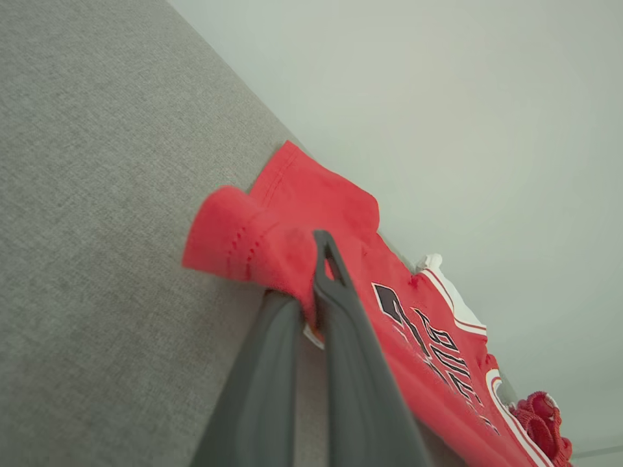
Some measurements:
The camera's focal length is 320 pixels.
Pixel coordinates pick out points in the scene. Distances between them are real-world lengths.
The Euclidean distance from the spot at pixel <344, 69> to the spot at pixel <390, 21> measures 3.3 inches.
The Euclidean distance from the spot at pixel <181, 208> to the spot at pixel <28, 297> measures 3.1 inches.
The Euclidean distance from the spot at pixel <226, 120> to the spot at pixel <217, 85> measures 1.7 inches.
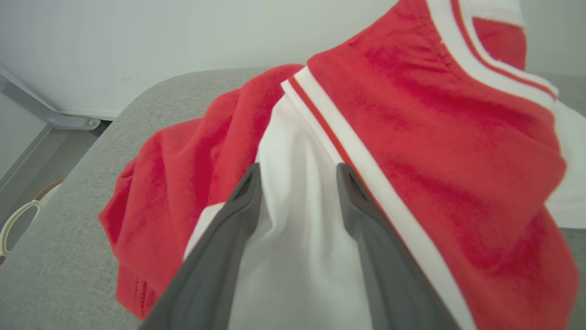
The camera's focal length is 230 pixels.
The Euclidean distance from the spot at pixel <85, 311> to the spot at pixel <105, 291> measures 0.5 inches.
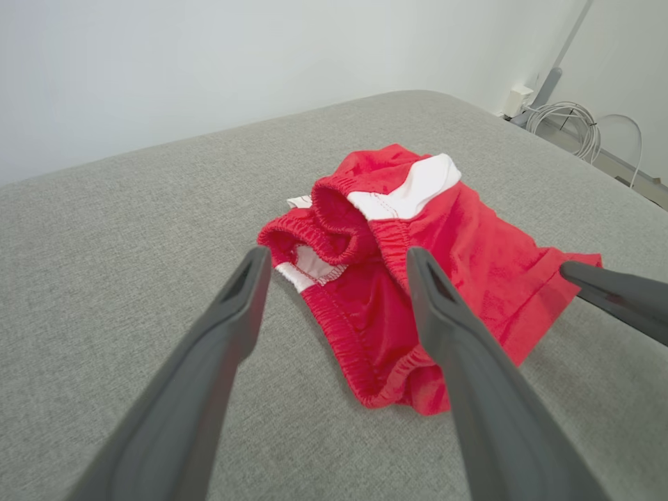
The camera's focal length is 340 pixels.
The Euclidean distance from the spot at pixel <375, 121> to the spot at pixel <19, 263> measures 13.4 inches.
